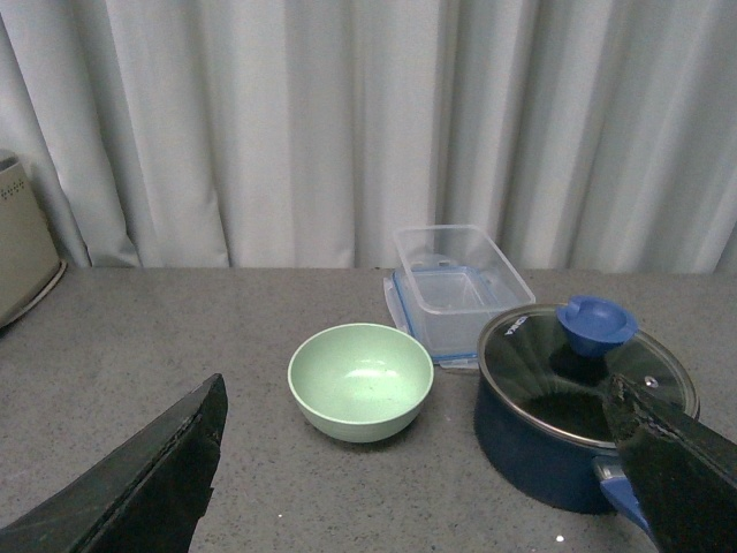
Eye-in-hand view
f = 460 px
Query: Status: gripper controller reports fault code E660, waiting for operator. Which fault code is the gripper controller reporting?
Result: Fault code E660
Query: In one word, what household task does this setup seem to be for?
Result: Cooking
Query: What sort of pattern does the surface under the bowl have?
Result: It is grey-brown with fine speckles all over.
Query: From where this photo was taken, how far away is the green bowl @ x=359, y=381?
Result: roughly 0.485m
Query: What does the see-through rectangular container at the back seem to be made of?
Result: It seems to be made of clear plastic.
Query: Need depth of the spot at pixel x=662, y=72 from the camera.
Result: roughly 0.584m
Query: What depth would a depth sensor at the camera report for the spot at pixel x=526, y=59?
Result: roughly 0.583m
